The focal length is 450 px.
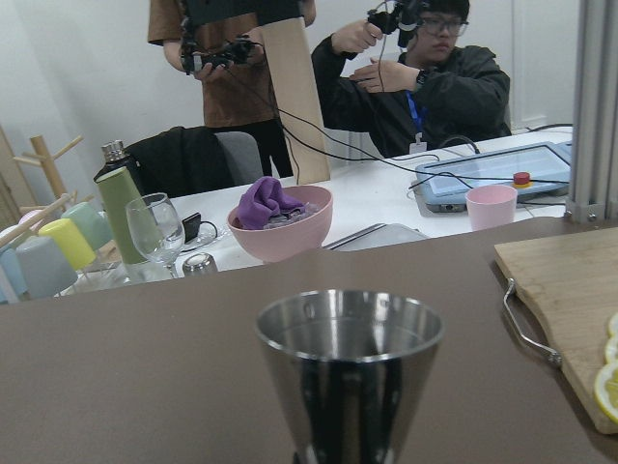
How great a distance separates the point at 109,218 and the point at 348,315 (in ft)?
2.130

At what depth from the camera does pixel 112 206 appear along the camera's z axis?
70.2 cm

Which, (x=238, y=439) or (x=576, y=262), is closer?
(x=238, y=439)

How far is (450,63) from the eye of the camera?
1.365 m

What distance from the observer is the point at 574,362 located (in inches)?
13.02

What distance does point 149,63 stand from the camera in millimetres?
2328

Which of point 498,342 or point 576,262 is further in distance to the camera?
point 576,262

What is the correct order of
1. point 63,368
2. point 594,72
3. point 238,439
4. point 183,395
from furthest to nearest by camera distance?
point 63,368, point 594,72, point 183,395, point 238,439

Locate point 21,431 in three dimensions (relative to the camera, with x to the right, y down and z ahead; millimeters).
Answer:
(-267, 183, 414)

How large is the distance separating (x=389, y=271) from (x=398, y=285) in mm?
33

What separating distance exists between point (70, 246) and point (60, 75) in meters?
2.020

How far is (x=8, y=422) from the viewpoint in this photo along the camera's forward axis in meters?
0.429

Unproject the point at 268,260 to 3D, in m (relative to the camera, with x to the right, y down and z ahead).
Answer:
(-0.071, 0.045, 0.782)

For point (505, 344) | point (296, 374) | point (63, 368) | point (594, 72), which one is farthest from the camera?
point (63, 368)

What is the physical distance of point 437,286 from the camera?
0.479 meters

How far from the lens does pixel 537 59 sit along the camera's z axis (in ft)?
7.366

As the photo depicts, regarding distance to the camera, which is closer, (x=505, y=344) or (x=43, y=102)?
(x=505, y=344)

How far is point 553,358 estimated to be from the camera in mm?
350

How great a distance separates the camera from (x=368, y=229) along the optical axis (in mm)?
822

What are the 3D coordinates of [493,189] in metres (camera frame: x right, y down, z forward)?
(0.299, -0.072, 0.729)

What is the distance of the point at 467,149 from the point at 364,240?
0.563m

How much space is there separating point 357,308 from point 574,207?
0.468m

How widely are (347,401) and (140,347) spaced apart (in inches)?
16.89
